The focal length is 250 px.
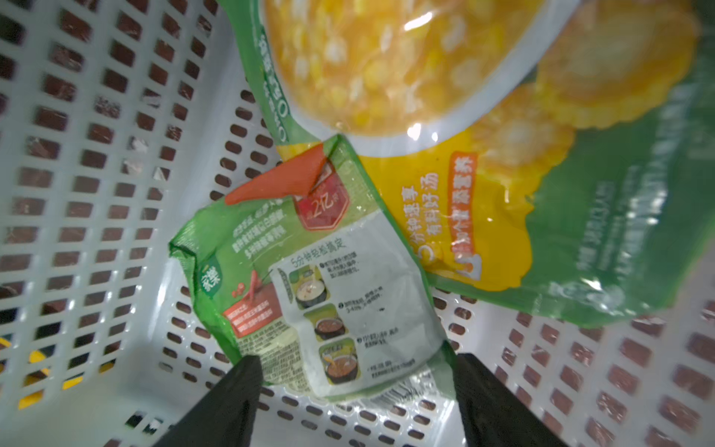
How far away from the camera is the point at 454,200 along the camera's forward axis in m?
0.076

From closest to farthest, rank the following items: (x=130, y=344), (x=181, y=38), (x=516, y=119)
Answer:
(x=516, y=119) < (x=181, y=38) < (x=130, y=344)

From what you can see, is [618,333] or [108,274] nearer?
[618,333]

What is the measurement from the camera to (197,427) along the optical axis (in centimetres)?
6.1

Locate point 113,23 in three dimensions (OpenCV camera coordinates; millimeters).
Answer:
(-92, -71, 94)

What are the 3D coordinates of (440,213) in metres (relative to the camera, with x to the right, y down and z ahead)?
(0.027, -0.003, 0.080)

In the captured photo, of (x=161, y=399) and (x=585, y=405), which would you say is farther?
(x=161, y=399)

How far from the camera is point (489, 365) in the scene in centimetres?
13.9

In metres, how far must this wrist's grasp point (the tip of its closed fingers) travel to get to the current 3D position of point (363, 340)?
0.010

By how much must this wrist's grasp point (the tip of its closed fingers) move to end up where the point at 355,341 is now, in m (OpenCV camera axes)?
(-0.001, -0.004, 0.010)

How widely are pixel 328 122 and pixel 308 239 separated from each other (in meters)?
0.042

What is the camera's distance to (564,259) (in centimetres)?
6.9

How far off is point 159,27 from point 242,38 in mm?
36

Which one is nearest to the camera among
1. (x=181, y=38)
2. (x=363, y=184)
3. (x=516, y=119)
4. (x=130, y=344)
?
(x=516, y=119)

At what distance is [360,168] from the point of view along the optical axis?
0.086m

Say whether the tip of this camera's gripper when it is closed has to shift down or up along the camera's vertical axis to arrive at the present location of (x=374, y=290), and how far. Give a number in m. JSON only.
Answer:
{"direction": "up", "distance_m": 0.026}

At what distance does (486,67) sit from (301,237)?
0.260ft

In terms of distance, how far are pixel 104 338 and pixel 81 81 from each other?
0.385 ft

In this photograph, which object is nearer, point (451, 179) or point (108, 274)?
point (451, 179)

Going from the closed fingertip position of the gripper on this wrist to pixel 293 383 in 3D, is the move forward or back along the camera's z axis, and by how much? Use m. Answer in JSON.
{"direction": "forward", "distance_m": 0.021}

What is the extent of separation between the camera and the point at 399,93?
0.236 ft

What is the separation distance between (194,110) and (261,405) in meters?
0.167

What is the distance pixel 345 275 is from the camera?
9.8 cm

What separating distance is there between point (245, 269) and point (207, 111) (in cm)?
8.7

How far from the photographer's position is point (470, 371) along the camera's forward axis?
3.24 inches

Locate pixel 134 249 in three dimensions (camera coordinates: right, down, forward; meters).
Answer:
(-0.116, 0.013, 0.130)

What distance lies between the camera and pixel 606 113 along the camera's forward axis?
5.4cm
